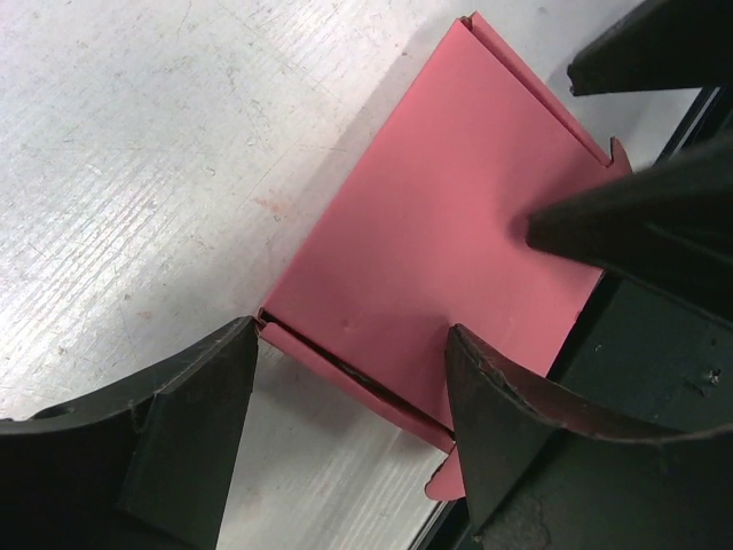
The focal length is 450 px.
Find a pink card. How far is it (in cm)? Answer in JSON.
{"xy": [416, 251], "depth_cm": 15.6}
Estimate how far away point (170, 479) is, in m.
0.085
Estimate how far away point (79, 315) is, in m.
0.135
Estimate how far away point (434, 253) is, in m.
0.157
